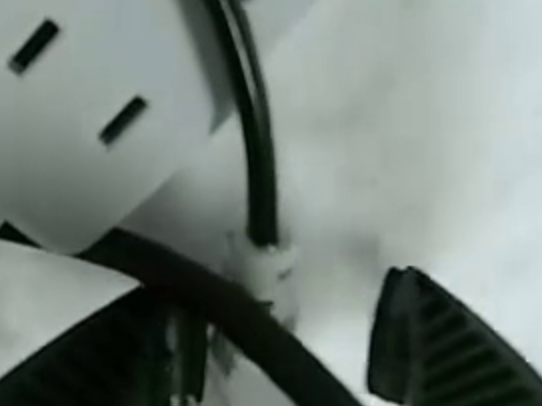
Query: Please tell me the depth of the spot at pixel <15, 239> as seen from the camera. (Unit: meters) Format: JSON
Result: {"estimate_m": 0.123}
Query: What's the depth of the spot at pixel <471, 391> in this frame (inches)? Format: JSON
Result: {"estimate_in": 4.0}
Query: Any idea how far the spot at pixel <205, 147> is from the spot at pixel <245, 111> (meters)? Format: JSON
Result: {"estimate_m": 0.019}
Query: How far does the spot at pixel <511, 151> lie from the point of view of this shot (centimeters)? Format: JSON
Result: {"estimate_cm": 12.9}
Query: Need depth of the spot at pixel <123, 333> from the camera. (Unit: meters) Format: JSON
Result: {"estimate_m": 0.111}
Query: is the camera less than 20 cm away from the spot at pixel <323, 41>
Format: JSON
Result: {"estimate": true}
